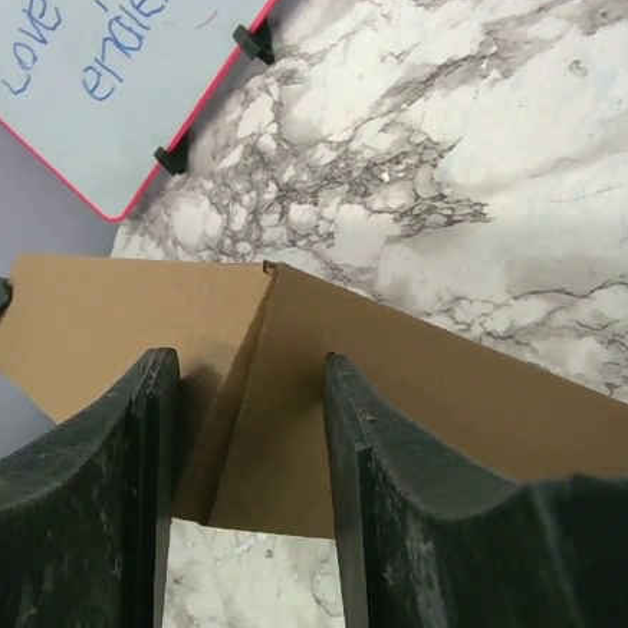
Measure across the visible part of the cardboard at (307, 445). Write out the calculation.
Physical size ~ 6.0 cm
Edge pixels: (298, 535), (324, 282)
Apparent size = sqrt((324 - 298)**2 + (535 - 282)**2) = 254 px
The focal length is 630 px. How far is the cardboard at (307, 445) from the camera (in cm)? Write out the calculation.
Distance = focal length * physical size / apparent size = 630 * 6.0 / 254 = 14.9 cm
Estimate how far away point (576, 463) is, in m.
0.20
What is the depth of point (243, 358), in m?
0.14
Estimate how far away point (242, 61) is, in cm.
55.7
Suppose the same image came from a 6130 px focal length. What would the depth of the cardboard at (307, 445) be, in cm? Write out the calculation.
Distance = focal length * physical size / apparent size = 6130 * 6.0 / 254 = 144.8 cm
